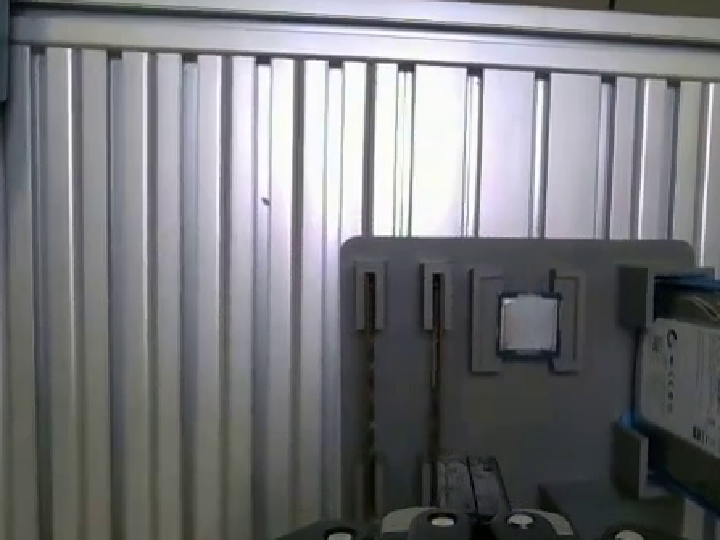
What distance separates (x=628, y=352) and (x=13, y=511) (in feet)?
1.198

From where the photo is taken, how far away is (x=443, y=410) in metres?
0.360

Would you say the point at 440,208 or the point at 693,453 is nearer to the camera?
the point at 693,453

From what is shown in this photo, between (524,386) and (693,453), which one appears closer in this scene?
(693,453)

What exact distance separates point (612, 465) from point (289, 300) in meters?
0.213

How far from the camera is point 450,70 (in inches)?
14.27

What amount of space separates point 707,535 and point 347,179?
312mm

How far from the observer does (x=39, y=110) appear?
0.368 metres

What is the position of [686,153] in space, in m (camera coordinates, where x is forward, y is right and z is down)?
(0.363, 0.194, -0.069)

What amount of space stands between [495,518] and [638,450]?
247 mm

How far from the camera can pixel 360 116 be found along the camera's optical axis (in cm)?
36.4

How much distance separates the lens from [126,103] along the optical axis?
0.364m

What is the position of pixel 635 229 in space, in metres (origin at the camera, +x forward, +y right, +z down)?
(0.366, 0.164, -0.024)

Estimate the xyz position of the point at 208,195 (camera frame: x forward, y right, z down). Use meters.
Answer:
(0.366, -0.084, -0.041)

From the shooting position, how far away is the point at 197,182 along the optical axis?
1.202 ft

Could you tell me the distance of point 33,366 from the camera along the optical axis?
0.369m

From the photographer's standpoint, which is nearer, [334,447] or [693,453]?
[693,453]

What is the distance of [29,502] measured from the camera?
37.1cm

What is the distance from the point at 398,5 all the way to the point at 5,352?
0.293 meters

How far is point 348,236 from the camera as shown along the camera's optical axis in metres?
0.366

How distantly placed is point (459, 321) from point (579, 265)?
76 mm
